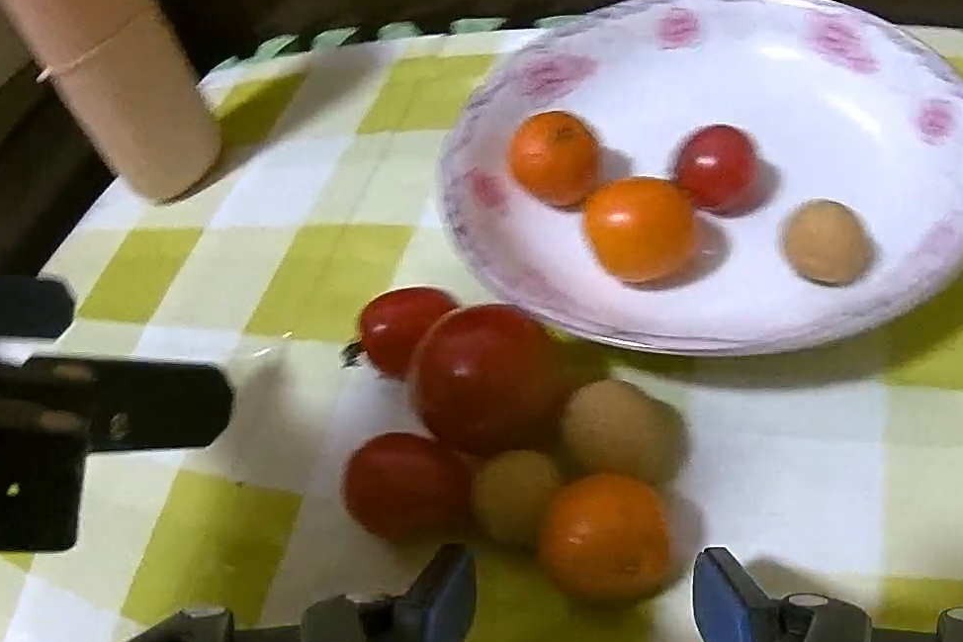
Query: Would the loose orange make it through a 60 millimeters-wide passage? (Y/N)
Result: Y
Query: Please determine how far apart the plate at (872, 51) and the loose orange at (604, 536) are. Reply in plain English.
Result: Around 203 millimeters.
